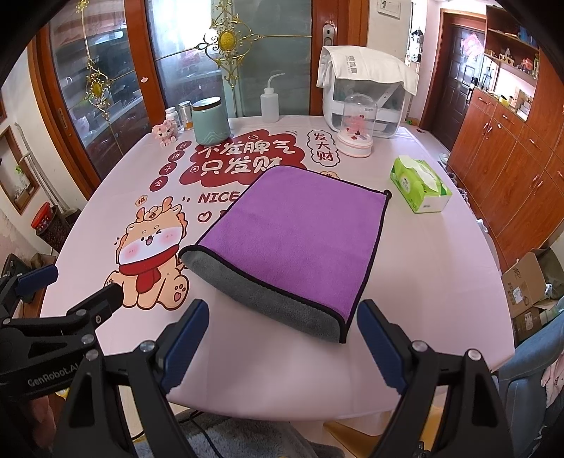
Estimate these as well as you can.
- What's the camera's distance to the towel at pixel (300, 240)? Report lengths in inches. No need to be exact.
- 15 in
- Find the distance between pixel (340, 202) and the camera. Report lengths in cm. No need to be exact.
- 43 cm
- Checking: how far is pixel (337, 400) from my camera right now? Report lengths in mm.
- 226 mm
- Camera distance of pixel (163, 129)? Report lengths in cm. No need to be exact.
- 59 cm
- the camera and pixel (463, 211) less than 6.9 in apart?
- no
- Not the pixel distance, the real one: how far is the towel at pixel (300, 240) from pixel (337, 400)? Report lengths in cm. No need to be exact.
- 27 cm
